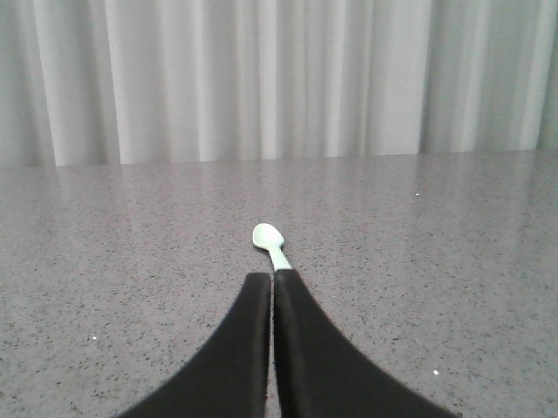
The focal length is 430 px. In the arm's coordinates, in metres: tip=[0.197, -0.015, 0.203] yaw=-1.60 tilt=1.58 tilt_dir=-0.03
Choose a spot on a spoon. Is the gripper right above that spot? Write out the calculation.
Spoon: pixel (268, 239)
Going straight down, the gripper lands: below the image
Error right in the image: about 0.003 m
Error up in the image: about 0.296 m
Image right, in the arm's axes = (cos(yaw), sin(yaw)) = (cos(-1.60), sin(-1.60)) = (-0.029, -1.000)
Image up, in the arm's axes = (-sin(yaw), cos(yaw)) = (1.000, -0.029)
Move = error right * image right + error up * image up = 0.003 * (-0.029, -1.000) + 0.296 * (1.000, -0.029) = (0.296, -0.012) m
New position = tip + move = (0.197, -0.015) + (0.296, -0.012) = (0.493, -0.027) m
Length of the move = sqrt(0.296^2 + (-0.012)^2) = 0.296 m
Lined up (within 0.02 m)? 0.296 >= 0.02, so no
